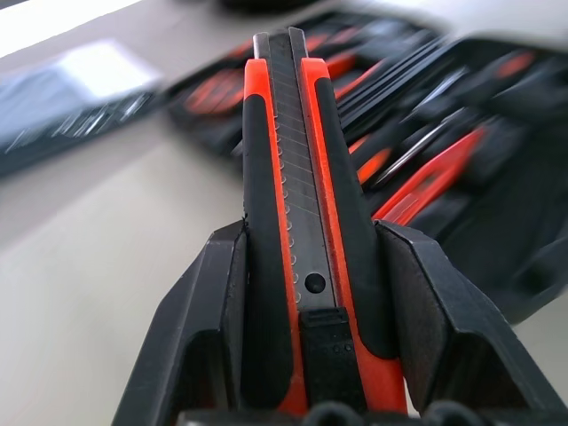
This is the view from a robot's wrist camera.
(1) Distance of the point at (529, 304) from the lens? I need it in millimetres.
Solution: 137 millimetres.
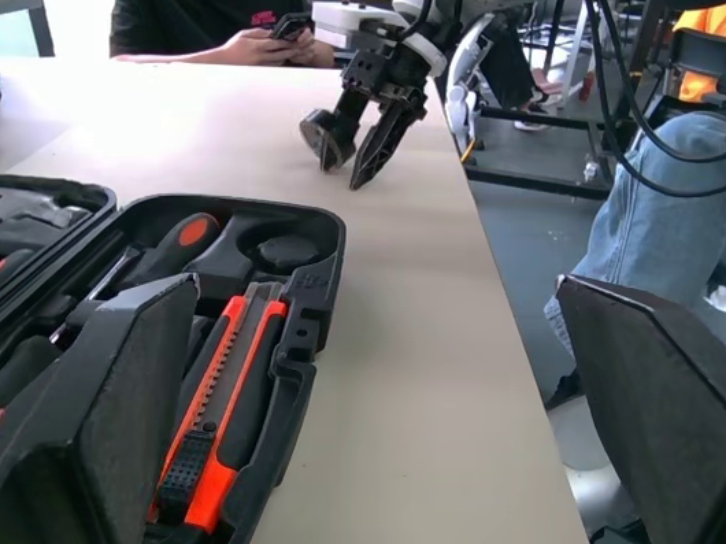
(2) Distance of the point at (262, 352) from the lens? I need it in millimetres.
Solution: 231 millimetres.
